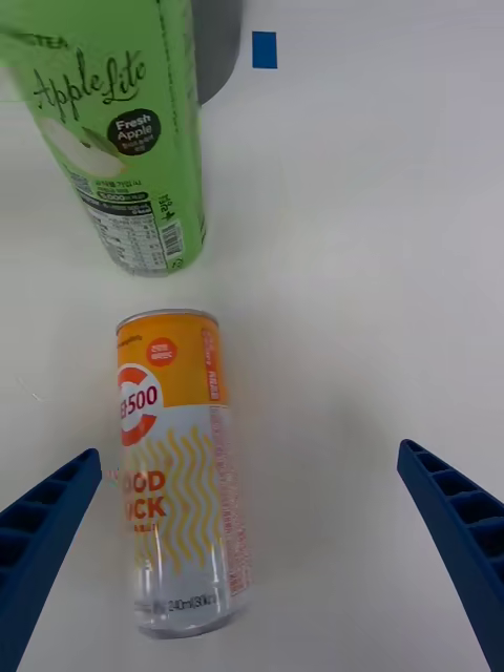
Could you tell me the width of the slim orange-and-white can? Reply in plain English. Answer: Close to 49 mm.
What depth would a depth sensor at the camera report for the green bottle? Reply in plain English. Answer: Around 141 mm.
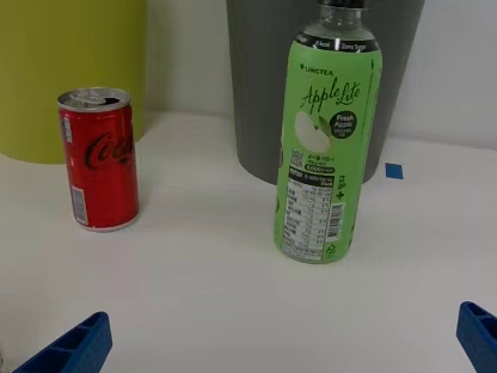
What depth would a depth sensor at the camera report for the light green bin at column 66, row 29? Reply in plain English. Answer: Around 416 mm.
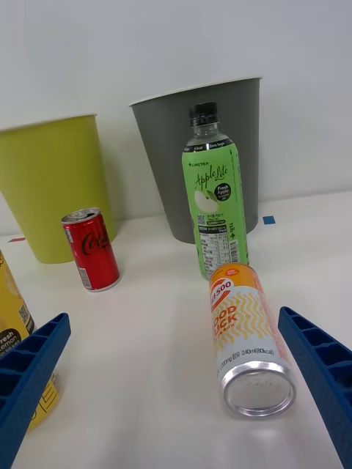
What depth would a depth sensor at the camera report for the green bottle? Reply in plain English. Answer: Around 311 mm.
